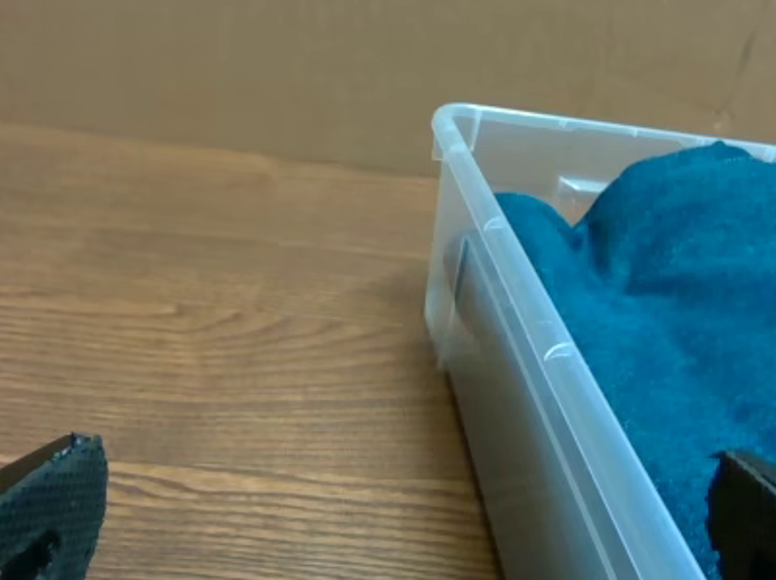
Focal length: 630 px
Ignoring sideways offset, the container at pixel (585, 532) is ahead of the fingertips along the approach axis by 0.048 m.
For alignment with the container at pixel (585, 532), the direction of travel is right.
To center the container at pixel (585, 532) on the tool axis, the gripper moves 0.049 m right and 0.071 m down.
